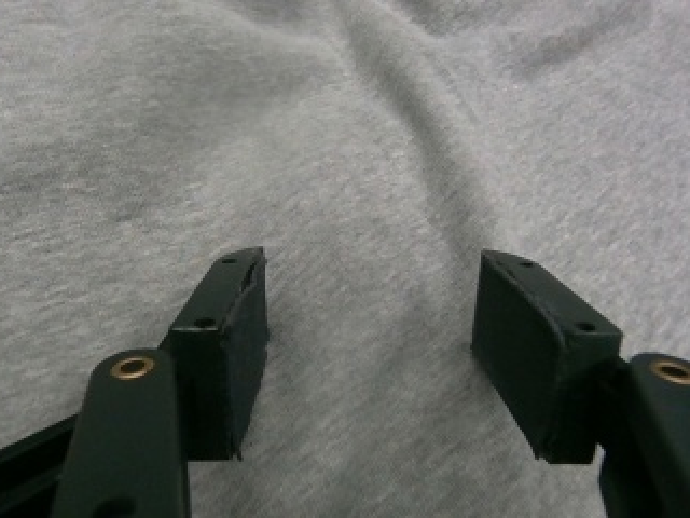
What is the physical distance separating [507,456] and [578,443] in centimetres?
2.8

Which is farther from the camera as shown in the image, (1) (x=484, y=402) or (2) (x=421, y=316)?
(2) (x=421, y=316)

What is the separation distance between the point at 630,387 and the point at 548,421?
0.045 feet

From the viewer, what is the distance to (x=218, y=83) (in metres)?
0.163

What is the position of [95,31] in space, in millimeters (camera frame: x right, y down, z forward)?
(-92, -84, 167)

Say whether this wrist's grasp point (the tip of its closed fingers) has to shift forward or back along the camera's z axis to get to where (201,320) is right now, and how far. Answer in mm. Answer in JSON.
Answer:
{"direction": "back", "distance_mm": 40}

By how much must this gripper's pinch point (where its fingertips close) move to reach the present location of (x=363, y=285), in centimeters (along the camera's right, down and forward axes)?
(0.0, 0.0, 2.1)

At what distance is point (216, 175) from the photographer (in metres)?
0.150

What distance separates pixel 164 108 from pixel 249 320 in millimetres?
102

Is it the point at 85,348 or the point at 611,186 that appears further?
the point at 611,186

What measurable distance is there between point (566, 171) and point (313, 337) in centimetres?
10.9

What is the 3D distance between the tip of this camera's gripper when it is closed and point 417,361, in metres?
0.026

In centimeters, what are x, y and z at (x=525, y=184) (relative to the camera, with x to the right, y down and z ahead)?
(6.0, -2.5, 15.9)

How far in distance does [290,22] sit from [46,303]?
0.140 m

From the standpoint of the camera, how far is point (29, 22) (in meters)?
0.163

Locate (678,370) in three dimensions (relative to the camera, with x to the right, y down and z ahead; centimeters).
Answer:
(4.7, 1.6, 6.8)

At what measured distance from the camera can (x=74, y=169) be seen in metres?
0.140

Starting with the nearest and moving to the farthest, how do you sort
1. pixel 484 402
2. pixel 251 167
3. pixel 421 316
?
pixel 484 402 → pixel 421 316 → pixel 251 167

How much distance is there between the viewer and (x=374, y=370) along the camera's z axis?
124mm

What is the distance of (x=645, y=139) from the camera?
0.177 metres

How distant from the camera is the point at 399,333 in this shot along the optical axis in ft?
0.422

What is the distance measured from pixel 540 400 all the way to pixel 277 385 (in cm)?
5.4

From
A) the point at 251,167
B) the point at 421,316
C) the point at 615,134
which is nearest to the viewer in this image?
the point at 421,316

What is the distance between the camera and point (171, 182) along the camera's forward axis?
147mm

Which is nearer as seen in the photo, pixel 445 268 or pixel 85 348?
pixel 85 348

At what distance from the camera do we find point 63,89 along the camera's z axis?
0.151 metres

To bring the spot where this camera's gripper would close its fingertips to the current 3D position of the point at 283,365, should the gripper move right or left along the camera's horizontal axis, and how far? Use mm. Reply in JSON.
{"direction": "left", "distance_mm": 19}
